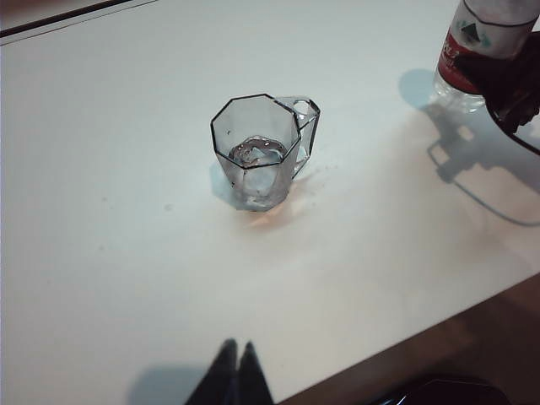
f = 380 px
Question: Sideways, where's the bottle compared to the fingertips?
Answer: 19.4 cm to the right

Question: How far should the fingers shift up or down, in the wrist frame, to be in line with the bottle?
Answer: 5.0 cm up

Question: How far should I advance the hand so its fingertips are level with the bottle?
Answer: 31.1 cm

